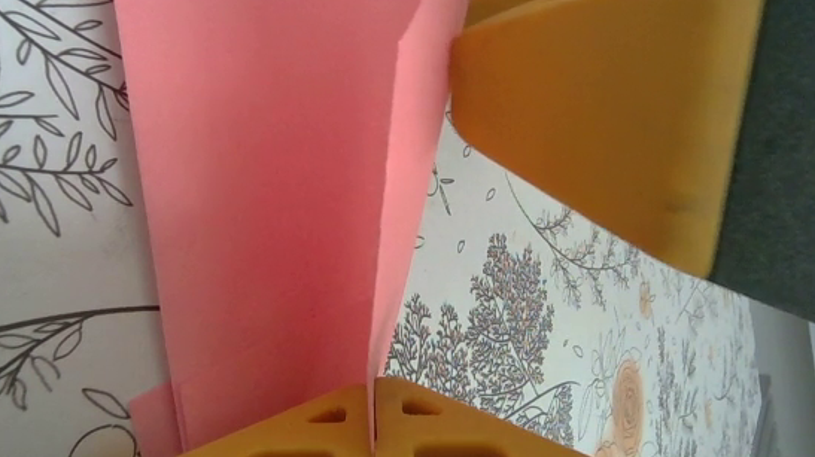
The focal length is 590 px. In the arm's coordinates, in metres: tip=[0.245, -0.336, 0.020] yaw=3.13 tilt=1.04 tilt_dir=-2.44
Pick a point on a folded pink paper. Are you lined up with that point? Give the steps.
Folded pink paper: at (286, 103)
Where the gripper would land if it went straight down: (319, 402)
Gap right in the picture: about -0.022 m
Gap up in the picture: about 0.046 m
Picture right, in the arm's axes = (cos(yaw), sin(yaw)) = (cos(3.13), sin(3.13)) = (-1.000, 0.012)
Picture up, in the arm's axes = (-sin(yaw), cos(yaw)) = (-0.012, -1.000)
Move = gap right * picture right + gap up * picture up = -0.022 * (-1.000, 0.012) + 0.046 * (-0.012, -1.000) = (0.021, -0.046) m
Target = tip + move = (0.245, -0.336) + (0.021, -0.046) = (0.266, -0.382) m
Length of the move = sqrt(0.021^2 + (-0.046)^2) = 0.051 m
Lined up (within 0.02 m)? 0.051 >= 0.02, so no
